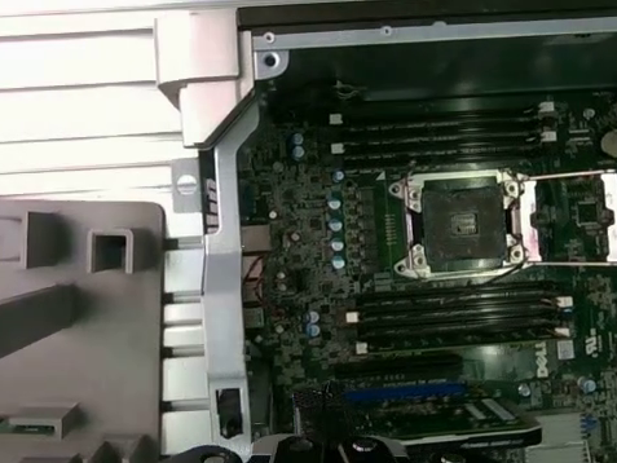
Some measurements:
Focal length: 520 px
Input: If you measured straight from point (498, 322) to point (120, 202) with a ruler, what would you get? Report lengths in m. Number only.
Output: 0.284
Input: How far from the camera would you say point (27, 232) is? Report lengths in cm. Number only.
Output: 32.7
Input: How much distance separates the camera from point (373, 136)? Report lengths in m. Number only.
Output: 0.363
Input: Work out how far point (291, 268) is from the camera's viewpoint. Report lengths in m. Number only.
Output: 0.363
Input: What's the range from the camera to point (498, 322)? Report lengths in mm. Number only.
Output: 369
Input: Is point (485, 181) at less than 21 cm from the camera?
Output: nope
